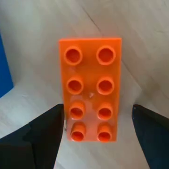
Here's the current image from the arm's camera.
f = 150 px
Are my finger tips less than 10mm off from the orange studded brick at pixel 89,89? No.
